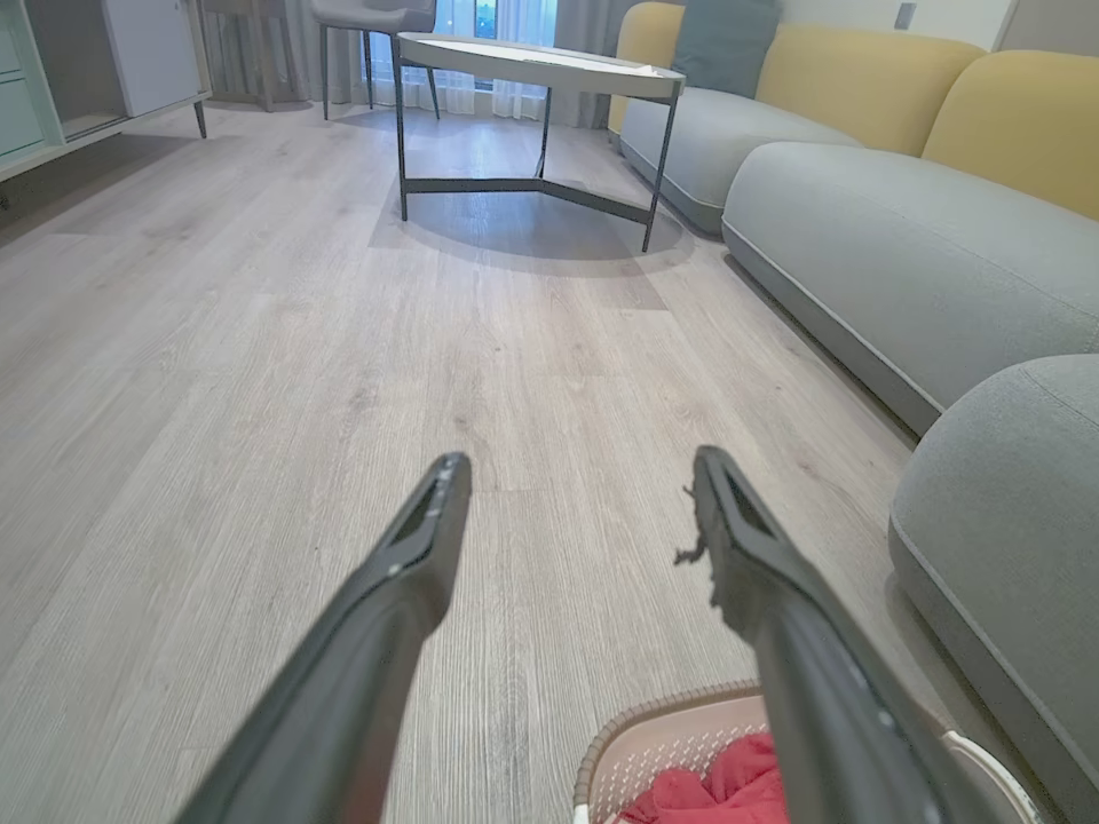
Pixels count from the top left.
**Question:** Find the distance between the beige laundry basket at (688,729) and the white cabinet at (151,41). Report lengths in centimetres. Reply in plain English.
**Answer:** The straight-line distance between the beige laundry basket at (688,729) and the white cabinet at (151,41) is 230.6 cm.

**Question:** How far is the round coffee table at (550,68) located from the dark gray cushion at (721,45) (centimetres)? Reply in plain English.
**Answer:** distance from the round coffee table at (550,68) to the dark gray cushion at (721,45) is roughly 158.8 cm

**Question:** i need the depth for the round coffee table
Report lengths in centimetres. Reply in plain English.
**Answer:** From the lens, the round coffee table is about 142.3 cm away.

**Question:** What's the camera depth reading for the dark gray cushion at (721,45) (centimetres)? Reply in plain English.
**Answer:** The camera is separated from the dark gray cushion at (721,45) by 259.6 cm.

